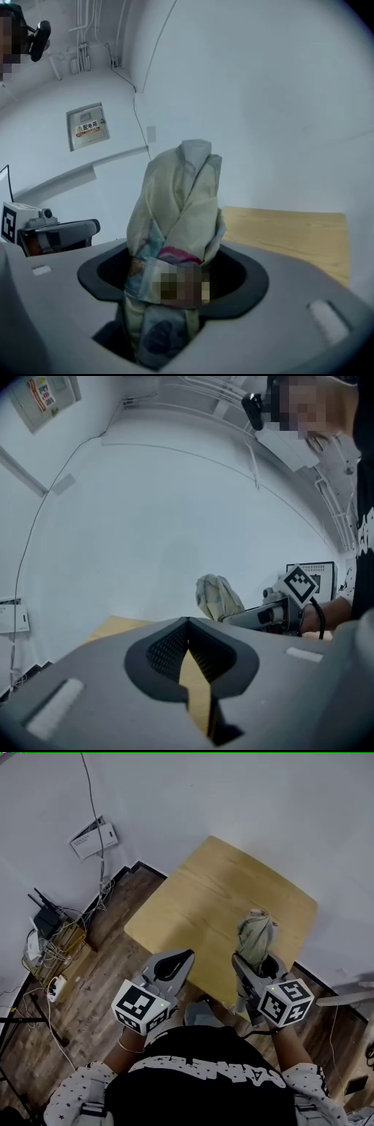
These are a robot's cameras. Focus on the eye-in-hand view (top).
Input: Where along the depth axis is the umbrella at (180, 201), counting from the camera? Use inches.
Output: It's about 3.5 inches away.
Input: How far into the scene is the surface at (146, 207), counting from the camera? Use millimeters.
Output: 86 millimeters from the camera.
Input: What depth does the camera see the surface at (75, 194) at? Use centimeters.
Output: The depth is 85.1 centimeters.
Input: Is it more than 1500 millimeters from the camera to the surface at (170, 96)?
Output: No
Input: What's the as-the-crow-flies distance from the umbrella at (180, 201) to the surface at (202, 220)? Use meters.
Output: The distance is about 0.023 meters.
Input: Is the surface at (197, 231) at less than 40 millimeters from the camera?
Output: No
